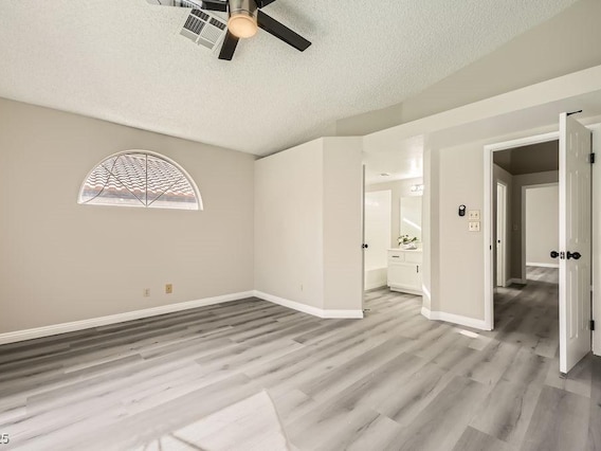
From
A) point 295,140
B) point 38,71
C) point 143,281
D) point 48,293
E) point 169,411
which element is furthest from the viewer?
point 295,140

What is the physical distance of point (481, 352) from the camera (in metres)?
2.87

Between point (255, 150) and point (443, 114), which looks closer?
point (443, 114)

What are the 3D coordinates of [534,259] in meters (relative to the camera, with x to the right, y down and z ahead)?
(7.46, 1.10, 9.21)

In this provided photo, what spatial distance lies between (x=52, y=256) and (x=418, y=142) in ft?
15.7

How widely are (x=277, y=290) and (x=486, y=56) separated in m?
4.16

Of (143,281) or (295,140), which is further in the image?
(295,140)

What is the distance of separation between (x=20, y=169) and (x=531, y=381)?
17.6 ft

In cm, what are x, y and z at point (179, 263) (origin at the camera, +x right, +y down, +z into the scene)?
(-189, 58, 416)

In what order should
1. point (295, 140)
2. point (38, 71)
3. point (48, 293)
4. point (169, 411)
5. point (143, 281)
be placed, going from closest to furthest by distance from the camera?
1. point (169, 411)
2. point (38, 71)
3. point (48, 293)
4. point (143, 281)
5. point (295, 140)

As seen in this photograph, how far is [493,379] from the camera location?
2341mm

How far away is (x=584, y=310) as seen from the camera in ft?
9.22

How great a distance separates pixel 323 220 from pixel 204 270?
2.12 meters

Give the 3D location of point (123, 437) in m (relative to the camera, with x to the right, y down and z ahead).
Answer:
(-1.05, 1.26, 1.57)

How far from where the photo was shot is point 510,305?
463cm

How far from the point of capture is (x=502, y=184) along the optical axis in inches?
231

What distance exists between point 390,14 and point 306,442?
10.8 ft

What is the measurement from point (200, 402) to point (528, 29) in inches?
181

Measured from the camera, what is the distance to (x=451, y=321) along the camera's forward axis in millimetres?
3766

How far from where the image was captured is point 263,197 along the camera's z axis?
4.95 metres

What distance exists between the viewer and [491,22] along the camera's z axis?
2781 mm

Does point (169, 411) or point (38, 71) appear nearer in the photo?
point (169, 411)

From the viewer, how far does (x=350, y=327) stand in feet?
11.4
